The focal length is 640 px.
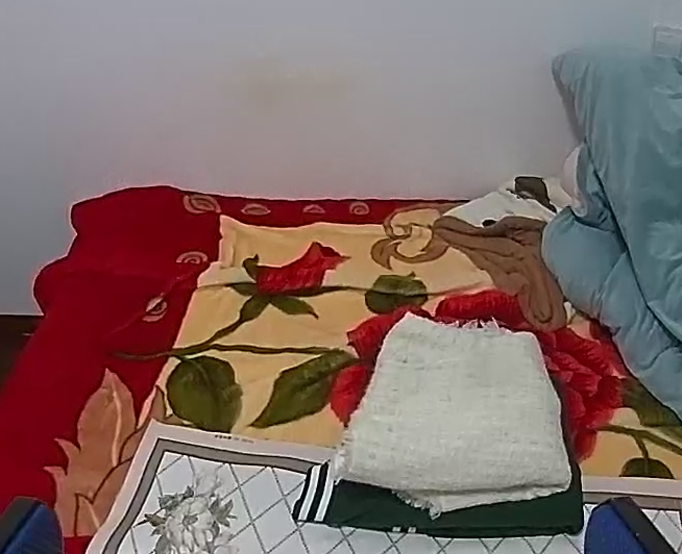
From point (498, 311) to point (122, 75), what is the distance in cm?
90.4

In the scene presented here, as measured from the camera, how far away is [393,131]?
1319 millimetres

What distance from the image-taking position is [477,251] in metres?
1.258

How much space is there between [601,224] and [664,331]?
0.249 m

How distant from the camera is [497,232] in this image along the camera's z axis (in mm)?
1268

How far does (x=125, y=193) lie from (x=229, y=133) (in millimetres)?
293

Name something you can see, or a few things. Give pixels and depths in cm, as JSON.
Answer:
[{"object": "brown garment", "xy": [509, 250], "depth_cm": 122.6}, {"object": "folded dark green garment", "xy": [462, 523], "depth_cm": 77.5}, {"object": "red floral blanket", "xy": [126, 359], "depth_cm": 103.8}, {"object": "folded white knit garment", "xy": [462, 417], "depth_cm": 78.5}]

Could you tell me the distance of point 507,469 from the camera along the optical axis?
0.744 metres

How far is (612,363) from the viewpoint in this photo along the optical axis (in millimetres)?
1027

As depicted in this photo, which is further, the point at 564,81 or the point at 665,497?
the point at 564,81

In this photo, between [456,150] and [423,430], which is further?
[456,150]

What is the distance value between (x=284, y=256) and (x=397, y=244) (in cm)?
23.3

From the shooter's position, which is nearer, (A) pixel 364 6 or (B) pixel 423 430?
(B) pixel 423 430

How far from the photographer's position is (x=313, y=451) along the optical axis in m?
0.897

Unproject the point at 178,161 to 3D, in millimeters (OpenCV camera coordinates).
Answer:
(-360, -260, 1384)

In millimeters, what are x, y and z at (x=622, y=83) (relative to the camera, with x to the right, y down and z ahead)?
(514, -358, 1057)

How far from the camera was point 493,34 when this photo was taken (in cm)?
117.1

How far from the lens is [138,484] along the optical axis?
0.838m
